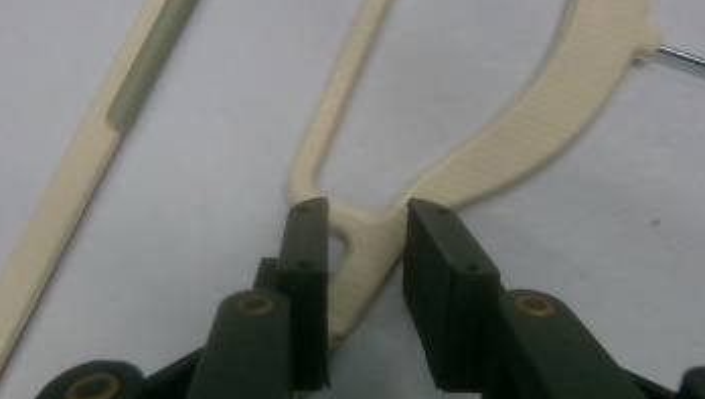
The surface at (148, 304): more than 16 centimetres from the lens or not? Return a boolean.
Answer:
False
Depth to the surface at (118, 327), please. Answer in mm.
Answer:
Roughly 110 millimetres from the viewpoint.
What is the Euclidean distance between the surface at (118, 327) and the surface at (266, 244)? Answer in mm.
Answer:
I'd say 44 millimetres.
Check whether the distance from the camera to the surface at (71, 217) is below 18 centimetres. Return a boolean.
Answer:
True
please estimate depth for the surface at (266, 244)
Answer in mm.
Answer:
113 millimetres or so.
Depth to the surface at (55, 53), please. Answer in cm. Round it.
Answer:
Somewhere near 12 centimetres.
